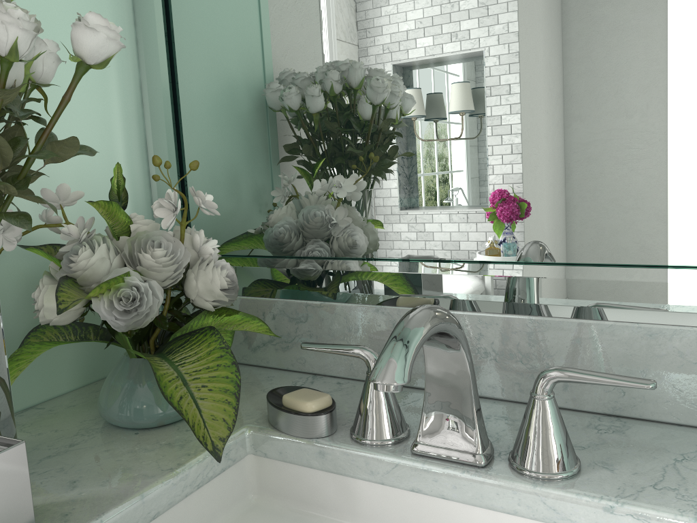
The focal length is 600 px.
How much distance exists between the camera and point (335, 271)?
1026 mm

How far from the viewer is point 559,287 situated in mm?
845

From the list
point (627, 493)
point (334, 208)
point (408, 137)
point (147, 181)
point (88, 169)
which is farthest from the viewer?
point (147, 181)

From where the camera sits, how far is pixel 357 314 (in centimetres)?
102

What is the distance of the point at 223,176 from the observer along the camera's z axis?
3.74ft

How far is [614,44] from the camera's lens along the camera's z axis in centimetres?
79

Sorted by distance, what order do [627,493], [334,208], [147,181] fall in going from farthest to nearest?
[147,181]
[334,208]
[627,493]

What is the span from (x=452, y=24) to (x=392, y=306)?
445mm

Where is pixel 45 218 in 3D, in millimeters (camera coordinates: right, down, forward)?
(-464, -26, 925)

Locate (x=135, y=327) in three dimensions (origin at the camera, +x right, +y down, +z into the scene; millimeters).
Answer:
(-282, 120, 796)

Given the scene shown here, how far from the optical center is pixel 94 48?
70 cm

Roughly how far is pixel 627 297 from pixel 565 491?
0.28 meters

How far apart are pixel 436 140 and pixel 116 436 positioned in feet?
2.11

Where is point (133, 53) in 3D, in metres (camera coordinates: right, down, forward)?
(-0.42, -0.36, 1.19)

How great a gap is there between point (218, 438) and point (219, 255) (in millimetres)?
296

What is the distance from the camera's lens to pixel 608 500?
64cm

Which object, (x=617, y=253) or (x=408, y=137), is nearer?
(x=617, y=253)

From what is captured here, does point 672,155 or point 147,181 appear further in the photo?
point 147,181

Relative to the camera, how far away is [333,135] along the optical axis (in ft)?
3.32

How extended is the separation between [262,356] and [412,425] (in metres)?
0.38

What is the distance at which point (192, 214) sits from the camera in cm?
119

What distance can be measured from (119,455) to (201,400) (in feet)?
0.48

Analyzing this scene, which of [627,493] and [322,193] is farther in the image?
[322,193]
